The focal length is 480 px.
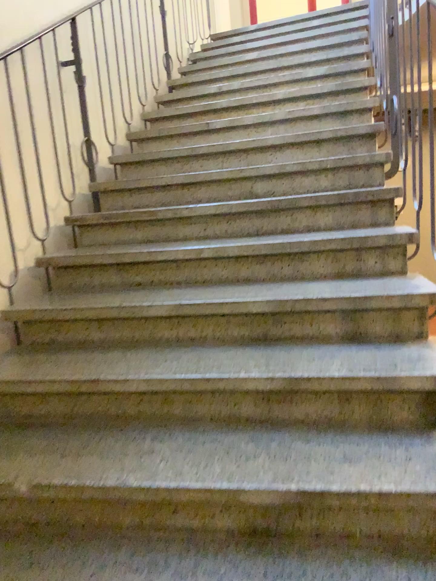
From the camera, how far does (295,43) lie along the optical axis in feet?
13.7

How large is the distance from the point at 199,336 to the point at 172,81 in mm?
3102

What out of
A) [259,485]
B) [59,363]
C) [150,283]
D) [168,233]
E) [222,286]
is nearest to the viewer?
[259,485]

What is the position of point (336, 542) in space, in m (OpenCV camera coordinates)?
(0.29, 0.63, 1.18)

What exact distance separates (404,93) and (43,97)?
68.7 inches

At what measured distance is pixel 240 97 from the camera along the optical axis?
139 inches

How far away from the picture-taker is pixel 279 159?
2.59m

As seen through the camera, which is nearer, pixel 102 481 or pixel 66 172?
pixel 102 481

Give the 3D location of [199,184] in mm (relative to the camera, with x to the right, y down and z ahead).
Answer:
(-93, -542, 2604)

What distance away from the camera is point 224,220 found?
229 centimetres

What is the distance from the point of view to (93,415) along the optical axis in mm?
1593

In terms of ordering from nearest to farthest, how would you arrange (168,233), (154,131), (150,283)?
1. (150,283)
2. (168,233)
3. (154,131)

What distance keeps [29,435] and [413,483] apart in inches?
44.5

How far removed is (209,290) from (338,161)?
1.10 meters

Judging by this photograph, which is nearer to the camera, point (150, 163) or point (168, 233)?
point (168, 233)

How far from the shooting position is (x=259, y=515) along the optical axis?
4.02 feet

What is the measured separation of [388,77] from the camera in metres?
2.51

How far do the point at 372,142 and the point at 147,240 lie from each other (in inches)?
49.9

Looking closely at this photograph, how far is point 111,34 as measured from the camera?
3164mm

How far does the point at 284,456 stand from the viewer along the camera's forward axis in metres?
1.27

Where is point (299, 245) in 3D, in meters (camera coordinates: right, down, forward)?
(0.34, -0.16, 1.99)

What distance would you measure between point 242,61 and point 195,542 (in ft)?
13.1

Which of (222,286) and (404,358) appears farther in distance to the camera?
(222,286)
